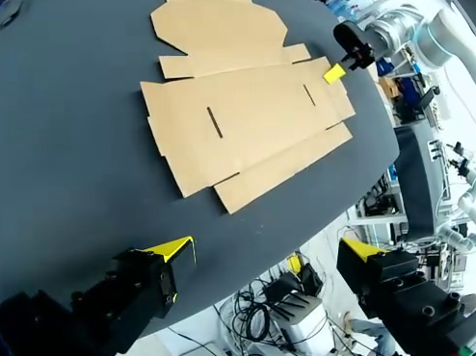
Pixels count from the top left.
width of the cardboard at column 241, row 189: 3.7 cm
